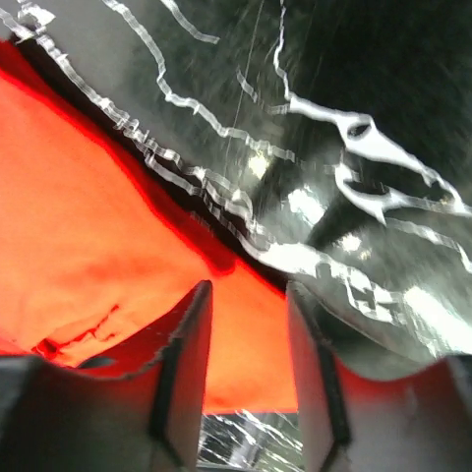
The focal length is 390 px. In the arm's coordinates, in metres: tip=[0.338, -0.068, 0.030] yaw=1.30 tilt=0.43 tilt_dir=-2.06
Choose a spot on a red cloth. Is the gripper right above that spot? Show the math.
Red cloth: at (75, 255)
Spot straight below the gripper: (266, 257)
Offset right in the picture ≈ -0.118 m
Offset up in the picture ≈ -0.044 m
Picture right, in the arm's axes = (cos(yaw), sin(yaw)) = (cos(1.30), sin(1.30)) = (0.267, 0.964)
Picture up, in the arm's axes = (-sin(yaw), cos(yaw)) = (-0.964, 0.267)
Move = offset right · picture right + offset up · picture up = -0.118 · (0.267, 0.964) + (-0.044) · (-0.964, 0.267) = (0.011, -0.126) m
Target = tip + move = (0.338, -0.068) + (0.011, -0.126) = (0.349, -0.194) m
Distance to move = √(0.011² + (-0.126)²) = 0.126 m
Lined up (within 0.02 m)? 0.126 ≥ 0.02, so no
